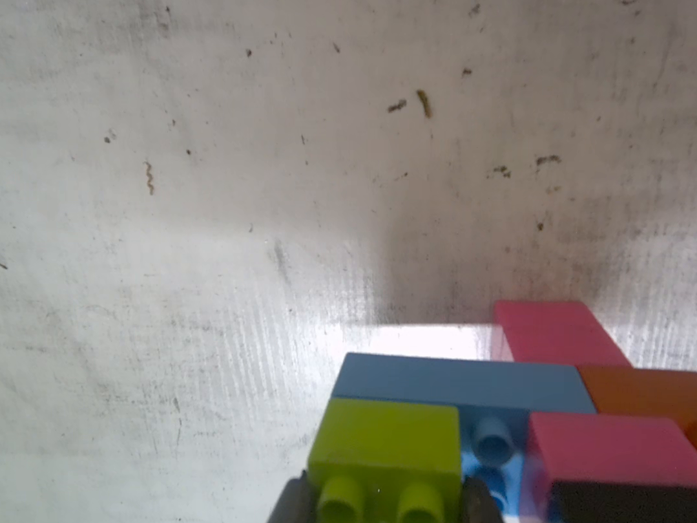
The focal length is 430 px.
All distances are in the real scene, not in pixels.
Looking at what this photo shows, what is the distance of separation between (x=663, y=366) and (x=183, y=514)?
0.693 ft

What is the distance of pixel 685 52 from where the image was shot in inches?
4.61

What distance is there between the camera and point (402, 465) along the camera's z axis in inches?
3.35

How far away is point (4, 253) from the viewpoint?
17.6 centimetres

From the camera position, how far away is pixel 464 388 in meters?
0.11

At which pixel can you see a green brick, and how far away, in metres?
(386, 446), 0.089 metres

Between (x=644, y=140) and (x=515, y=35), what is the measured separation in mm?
51

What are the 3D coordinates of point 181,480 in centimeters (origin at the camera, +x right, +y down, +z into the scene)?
(-7.3, 9.1, 20.0)

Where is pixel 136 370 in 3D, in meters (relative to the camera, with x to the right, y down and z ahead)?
(-0.085, 0.042, 0.184)

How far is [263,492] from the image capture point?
195 mm

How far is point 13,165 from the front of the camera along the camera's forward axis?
6.47 inches

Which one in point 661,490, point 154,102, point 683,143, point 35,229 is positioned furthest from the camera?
point 35,229

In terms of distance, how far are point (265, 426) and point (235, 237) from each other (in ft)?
0.25

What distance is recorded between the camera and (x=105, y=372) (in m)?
0.19

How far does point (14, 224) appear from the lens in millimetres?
172

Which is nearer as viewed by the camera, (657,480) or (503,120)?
(657,480)

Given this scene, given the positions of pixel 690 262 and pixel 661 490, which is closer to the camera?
pixel 661 490
